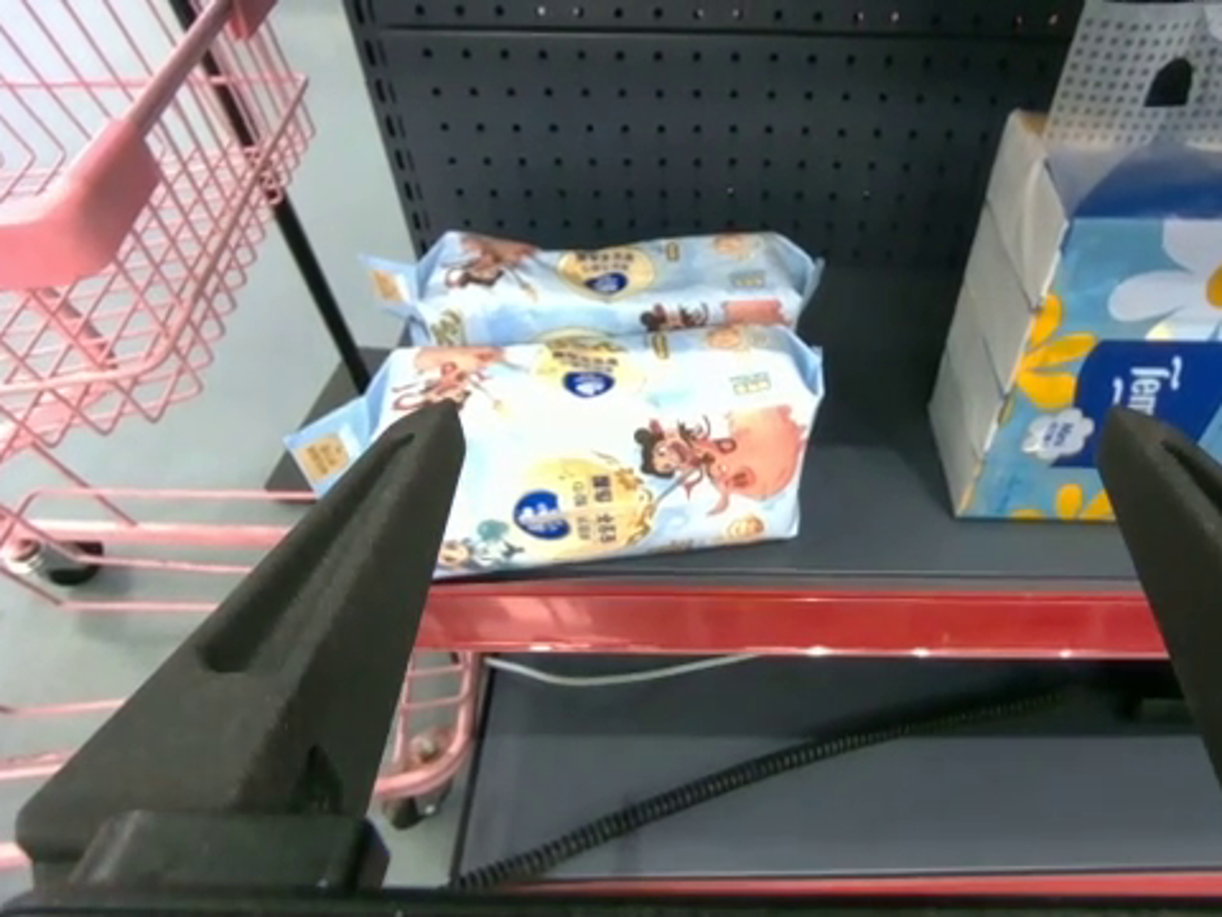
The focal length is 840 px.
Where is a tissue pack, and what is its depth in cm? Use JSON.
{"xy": [640, 431], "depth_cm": 39.9}
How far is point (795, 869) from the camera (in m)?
0.74
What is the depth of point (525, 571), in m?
0.45
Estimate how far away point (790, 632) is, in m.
0.47
